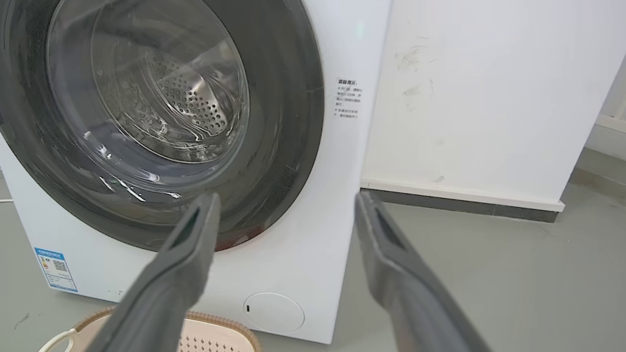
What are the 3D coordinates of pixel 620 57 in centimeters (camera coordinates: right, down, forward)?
(76.8, -29.8, 92.0)

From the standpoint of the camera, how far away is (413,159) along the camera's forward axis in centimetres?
109.4

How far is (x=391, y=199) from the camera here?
1.157 meters

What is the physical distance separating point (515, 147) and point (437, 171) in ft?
0.708

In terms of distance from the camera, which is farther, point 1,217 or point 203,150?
point 1,217

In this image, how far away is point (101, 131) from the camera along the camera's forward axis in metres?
0.545

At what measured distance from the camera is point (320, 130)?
0.416 m

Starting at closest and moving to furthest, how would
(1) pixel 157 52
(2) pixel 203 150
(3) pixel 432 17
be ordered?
(1) pixel 157 52 → (2) pixel 203 150 → (3) pixel 432 17

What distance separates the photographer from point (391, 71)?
38.43 inches

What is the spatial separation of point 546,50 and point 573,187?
70.4 cm

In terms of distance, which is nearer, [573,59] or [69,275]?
[69,275]

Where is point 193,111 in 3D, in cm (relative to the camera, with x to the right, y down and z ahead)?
(-18.3, -9.8, 52.1)

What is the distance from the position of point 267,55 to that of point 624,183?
156.6 centimetres

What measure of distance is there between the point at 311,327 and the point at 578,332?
1.956ft

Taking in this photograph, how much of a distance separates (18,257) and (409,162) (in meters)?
1.111

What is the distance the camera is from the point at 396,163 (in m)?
1.103

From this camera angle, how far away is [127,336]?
0.066 metres

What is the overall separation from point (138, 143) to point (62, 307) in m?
0.438

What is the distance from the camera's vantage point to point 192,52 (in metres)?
0.468

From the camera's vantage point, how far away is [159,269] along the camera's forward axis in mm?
82

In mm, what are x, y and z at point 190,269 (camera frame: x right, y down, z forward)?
(-32, 24, 88)

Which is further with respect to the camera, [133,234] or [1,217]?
[1,217]

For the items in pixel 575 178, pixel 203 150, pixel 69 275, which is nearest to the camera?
pixel 203 150
